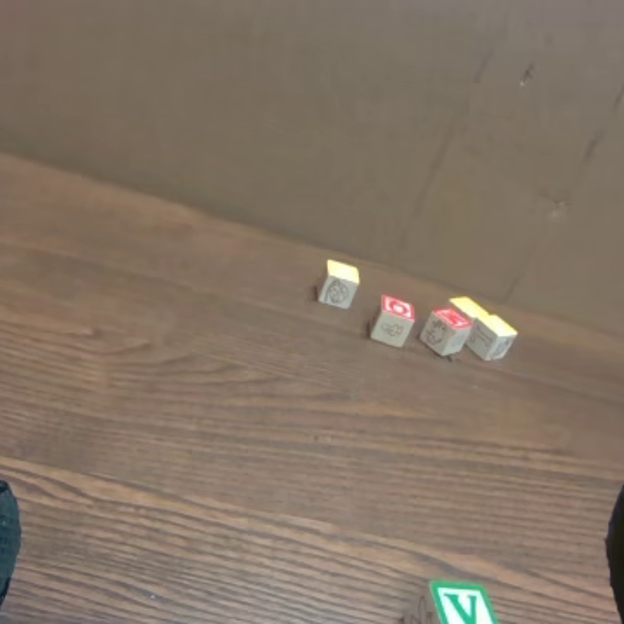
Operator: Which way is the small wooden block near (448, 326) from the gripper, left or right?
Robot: right
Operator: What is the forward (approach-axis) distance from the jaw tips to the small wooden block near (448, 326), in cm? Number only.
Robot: 36.9
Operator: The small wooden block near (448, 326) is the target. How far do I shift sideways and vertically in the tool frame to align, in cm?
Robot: 12.5 right; 15.6 down
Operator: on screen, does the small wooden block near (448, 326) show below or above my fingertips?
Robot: above
